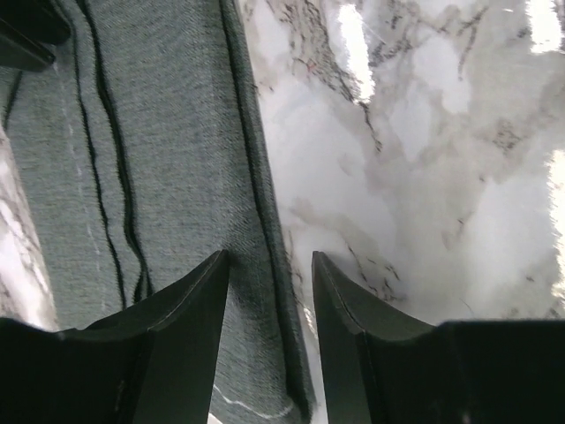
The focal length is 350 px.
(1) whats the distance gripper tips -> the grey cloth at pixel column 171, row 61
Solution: About 10.0 centimeters
